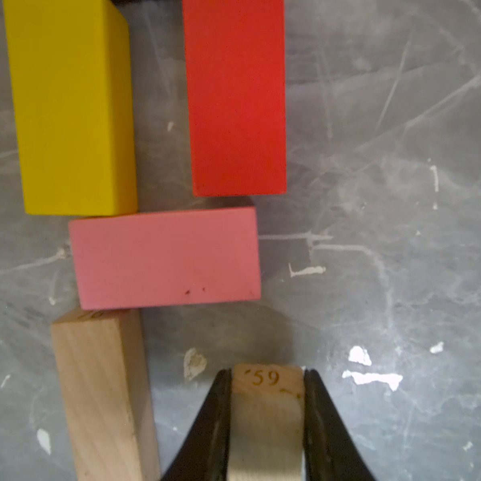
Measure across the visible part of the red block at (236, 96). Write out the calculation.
Actual size ≈ 2.9 cm
Opposite edges: (187, 98), (285, 96)
Apparent size = sqrt((285 - 187)^2 + (98 - 96)^2) = 98 px
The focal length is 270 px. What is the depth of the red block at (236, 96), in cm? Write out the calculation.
Distance = focal length * actual size / apparent size = 270 * 2.9 / 98 = 8.0 cm
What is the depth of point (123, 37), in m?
0.087
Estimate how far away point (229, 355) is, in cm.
10.7
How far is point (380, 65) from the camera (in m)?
0.092
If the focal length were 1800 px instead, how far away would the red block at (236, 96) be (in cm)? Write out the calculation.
Distance = focal length * actual size / apparent size = 1800 * 2.9 / 98 = 53.3 cm
